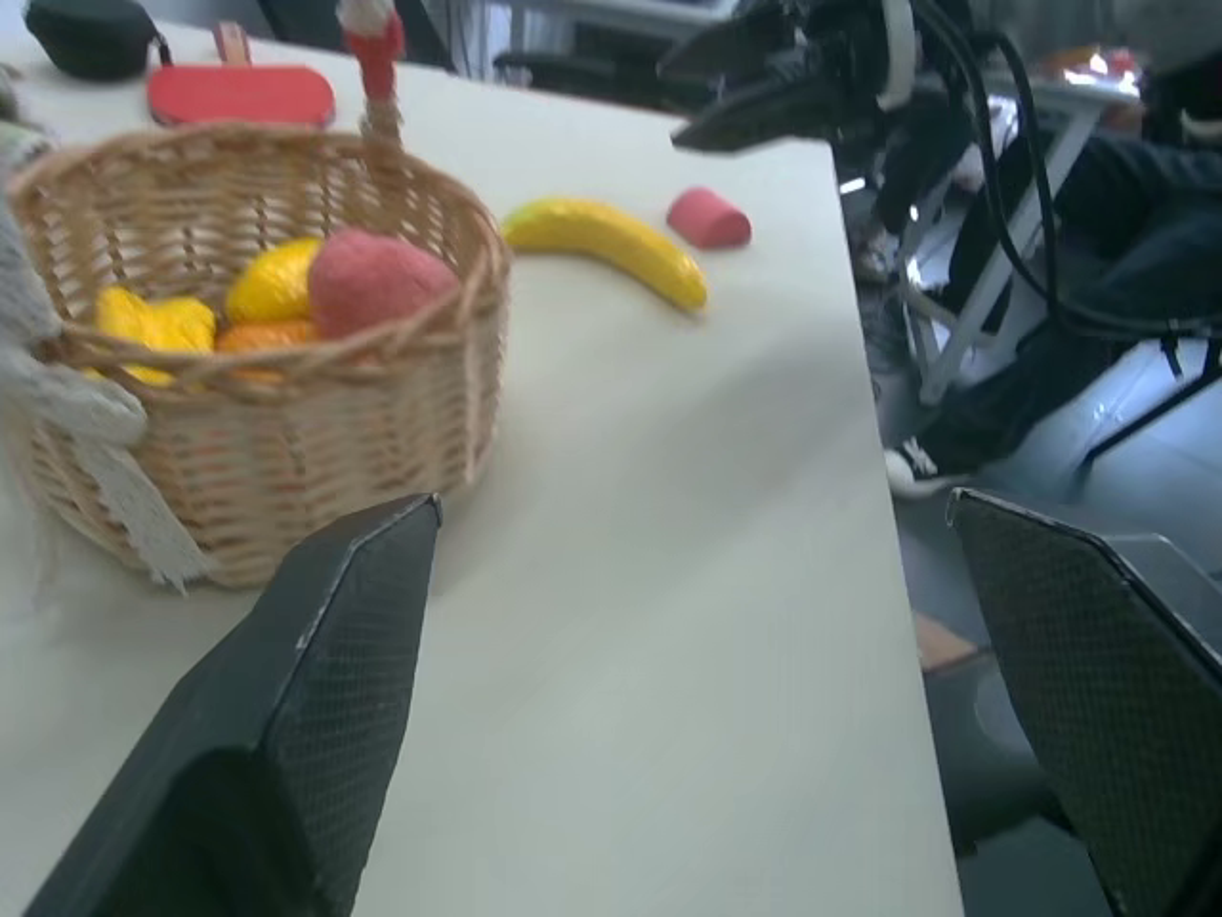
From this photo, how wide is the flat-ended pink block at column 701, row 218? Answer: The real width of the flat-ended pink block at column 701, row 218 is roughly 3.9 cm.
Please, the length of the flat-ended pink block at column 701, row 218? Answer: The object referred to as the flat-ended pink block at column 701, row 218 is roughly 5.9 cm long.
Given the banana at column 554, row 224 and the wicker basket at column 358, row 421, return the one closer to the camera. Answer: Weighing the banana at column 554, row 224 against the wicker basket at column 358, row 421 for camera distance, the nearer is the wicker basket.
